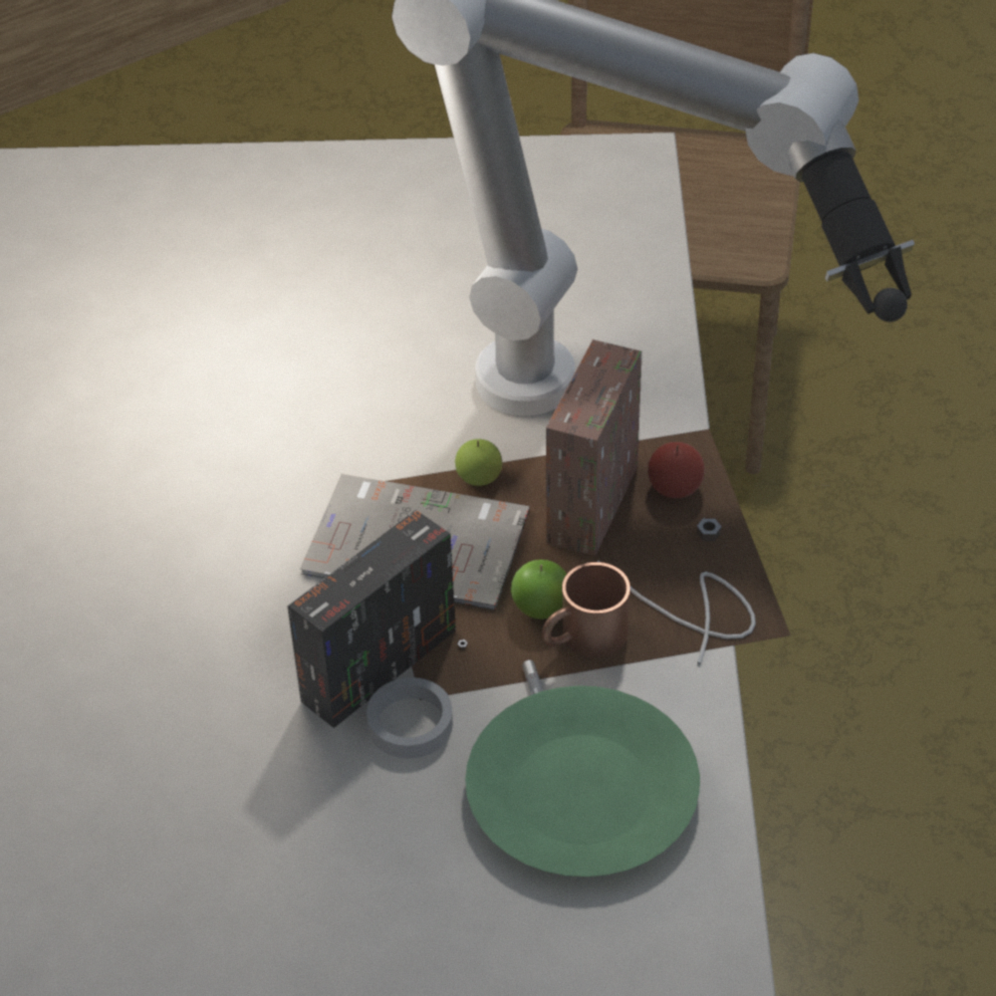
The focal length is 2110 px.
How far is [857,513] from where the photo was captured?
3.79 meters

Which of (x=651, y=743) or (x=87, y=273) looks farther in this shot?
(x=87, y=273)

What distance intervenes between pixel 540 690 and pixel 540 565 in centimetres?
15.3

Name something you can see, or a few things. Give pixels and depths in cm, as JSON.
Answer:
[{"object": "mug", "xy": [593, 611], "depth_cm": 243.3}, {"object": "nut", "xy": [708, 534], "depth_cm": 260.5}]

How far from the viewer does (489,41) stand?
2430mm

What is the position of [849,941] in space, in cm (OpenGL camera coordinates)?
(52.9, -66.8, -317.6)

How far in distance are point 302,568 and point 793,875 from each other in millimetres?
1090

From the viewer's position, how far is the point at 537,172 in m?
3.14

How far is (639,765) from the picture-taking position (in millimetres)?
2373

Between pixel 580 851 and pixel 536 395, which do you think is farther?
pixel 536 395

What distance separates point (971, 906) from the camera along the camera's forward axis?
321.4cm

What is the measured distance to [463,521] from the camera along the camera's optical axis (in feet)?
8.64

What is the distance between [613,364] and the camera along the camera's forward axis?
2547 mm

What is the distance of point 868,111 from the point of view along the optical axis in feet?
15.19

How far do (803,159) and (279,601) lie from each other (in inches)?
32.16

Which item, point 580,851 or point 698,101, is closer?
point 580,851

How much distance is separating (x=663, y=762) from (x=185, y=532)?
2.260 feet

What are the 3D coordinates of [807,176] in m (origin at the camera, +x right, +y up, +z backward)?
(0.362, 0.376, -2.471)
